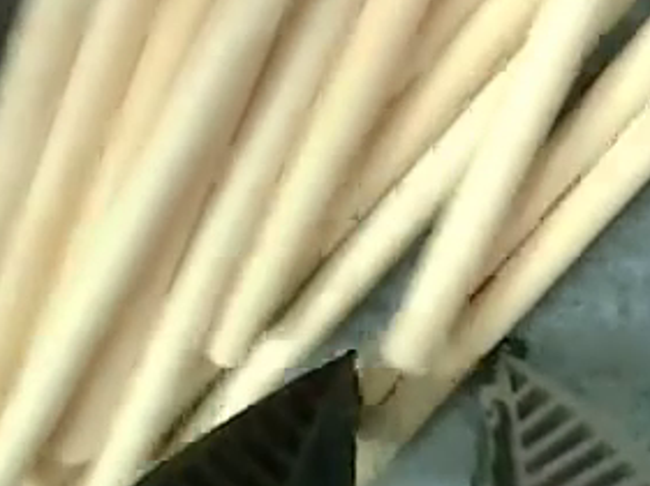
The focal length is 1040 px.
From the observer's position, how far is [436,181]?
108 millimetres

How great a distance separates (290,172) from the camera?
107mm

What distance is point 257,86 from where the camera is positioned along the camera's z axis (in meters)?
0.104

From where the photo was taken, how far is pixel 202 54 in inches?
3.94

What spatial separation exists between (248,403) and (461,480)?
0.030 m

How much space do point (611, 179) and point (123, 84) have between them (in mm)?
51

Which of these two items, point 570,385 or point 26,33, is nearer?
point 26,33

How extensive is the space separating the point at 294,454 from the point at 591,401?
39mm

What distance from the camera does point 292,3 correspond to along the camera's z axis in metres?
0.099

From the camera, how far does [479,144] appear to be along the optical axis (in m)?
0.106

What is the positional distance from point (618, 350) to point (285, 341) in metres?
0.039

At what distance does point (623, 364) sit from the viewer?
12.3cm

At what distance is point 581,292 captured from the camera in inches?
4.67

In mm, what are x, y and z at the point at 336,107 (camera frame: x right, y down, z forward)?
(1, -13, 103)

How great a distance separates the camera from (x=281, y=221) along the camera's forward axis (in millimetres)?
109

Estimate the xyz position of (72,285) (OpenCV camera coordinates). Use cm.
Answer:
(-2.7, 0.4, 11.3)

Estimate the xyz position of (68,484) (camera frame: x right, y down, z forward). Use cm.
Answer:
(-3.1, 2.9, 13.1)

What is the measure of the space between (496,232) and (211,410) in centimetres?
4.1

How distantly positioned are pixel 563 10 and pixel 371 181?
0.026m
